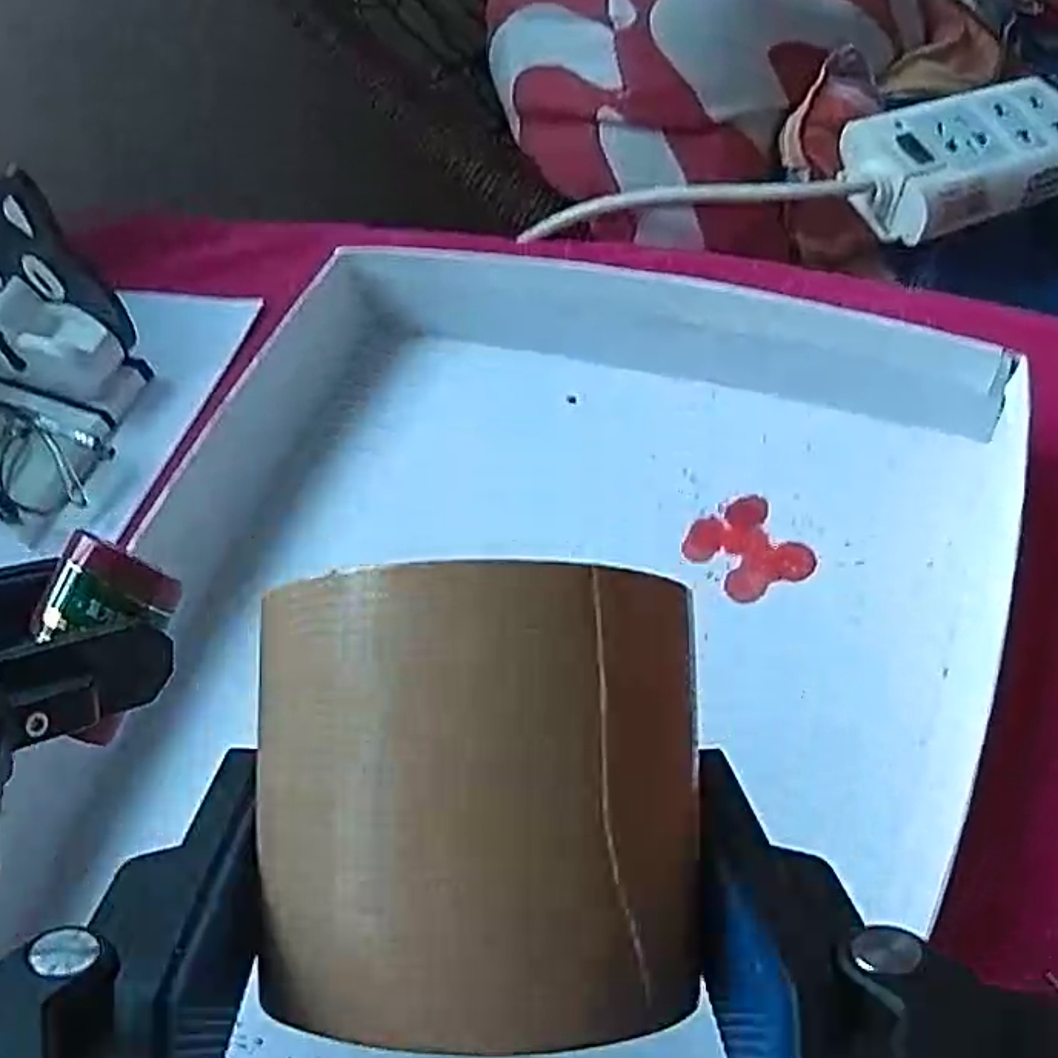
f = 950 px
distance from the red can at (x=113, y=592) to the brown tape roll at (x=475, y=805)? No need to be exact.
approximately 13 cm
